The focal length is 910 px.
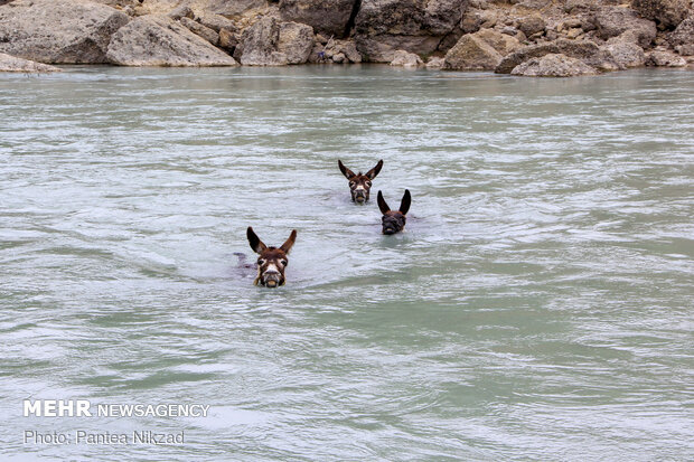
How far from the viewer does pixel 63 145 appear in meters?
14.6

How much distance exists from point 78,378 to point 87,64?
3192 centimetres

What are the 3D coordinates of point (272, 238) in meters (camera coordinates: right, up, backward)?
(-0.74, -0.08, -8.99)

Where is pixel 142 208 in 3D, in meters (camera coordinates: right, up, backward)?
(-2.32, 0.25, -10.29)

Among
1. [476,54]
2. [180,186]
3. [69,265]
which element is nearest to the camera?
[69,265]

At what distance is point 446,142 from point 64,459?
11.2 m

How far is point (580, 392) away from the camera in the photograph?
5145 mm

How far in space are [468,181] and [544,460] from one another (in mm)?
7551

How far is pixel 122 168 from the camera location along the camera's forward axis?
12.8 meters

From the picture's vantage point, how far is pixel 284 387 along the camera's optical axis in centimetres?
529

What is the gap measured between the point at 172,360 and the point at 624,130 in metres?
12.0

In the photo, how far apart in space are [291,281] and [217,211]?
288 cm

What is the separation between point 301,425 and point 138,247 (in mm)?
4289

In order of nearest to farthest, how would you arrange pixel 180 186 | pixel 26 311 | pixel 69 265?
pixel 26 311, pixel 69 265, pixel 180 186

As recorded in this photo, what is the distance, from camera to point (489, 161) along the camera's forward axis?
1307 centimetres

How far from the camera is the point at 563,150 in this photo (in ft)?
45.3

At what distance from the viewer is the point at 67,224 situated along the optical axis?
949 centimetres

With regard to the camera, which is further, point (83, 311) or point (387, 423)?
point (83, 311)

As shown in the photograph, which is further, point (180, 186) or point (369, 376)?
point (180, 186)

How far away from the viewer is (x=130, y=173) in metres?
12.3

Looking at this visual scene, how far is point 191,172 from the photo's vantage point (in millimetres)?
12539

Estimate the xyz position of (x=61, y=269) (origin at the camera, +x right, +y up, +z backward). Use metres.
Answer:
(-2.48, -0.33, -7.84)

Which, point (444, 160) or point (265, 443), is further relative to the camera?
point (444, 160)
